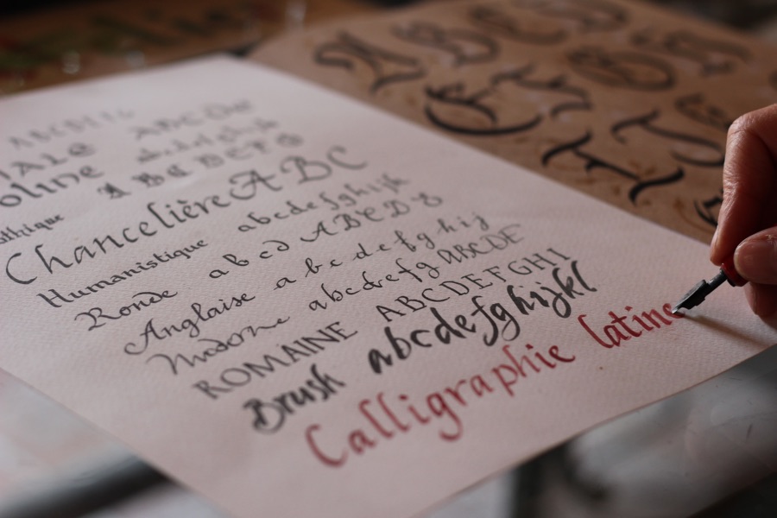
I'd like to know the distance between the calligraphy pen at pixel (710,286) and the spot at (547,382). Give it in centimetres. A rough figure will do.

9 cm

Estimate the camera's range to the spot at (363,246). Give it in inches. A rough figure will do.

23 in

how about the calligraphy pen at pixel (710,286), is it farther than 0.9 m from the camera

no

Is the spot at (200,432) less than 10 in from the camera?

no

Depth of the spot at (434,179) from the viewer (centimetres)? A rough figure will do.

64 cm

